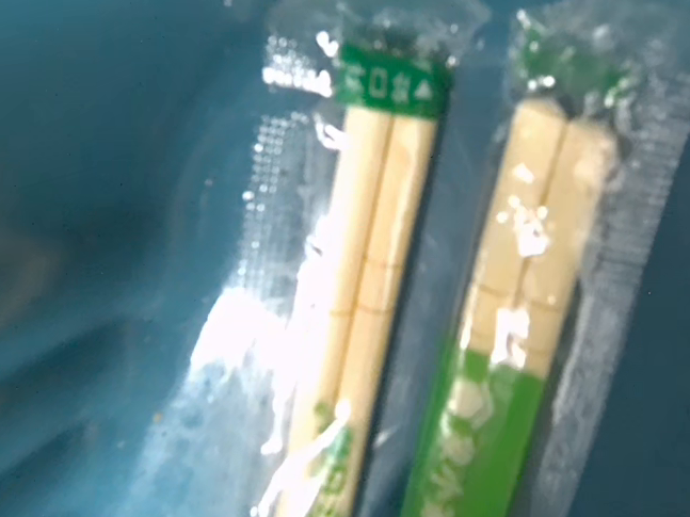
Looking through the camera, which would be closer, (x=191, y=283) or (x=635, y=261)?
(x=635, y=261)

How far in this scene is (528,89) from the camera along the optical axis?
0.256ft

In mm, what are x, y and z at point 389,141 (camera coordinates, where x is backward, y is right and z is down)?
(-84, 6, -13)

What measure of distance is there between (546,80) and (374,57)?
20 millimetres

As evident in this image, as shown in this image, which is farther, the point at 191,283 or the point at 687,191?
the point at 191,283

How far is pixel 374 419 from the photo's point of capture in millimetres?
96

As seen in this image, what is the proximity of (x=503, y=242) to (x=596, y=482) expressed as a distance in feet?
0.100

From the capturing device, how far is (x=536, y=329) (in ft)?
0.280

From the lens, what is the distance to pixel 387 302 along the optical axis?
0.091 metres

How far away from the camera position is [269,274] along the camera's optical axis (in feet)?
0.314

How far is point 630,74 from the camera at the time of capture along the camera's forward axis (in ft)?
0.242

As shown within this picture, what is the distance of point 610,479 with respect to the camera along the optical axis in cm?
8.7

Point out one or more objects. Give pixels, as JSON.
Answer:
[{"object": "green band", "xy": [480, 464]}]

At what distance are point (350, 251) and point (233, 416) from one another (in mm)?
29

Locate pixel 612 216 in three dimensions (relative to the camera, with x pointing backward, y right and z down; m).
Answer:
(-0.079, 0.031, -0.005)

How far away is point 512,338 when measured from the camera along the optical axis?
0.087 m

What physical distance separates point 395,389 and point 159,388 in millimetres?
34

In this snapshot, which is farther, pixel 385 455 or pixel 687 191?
pixel 385 455
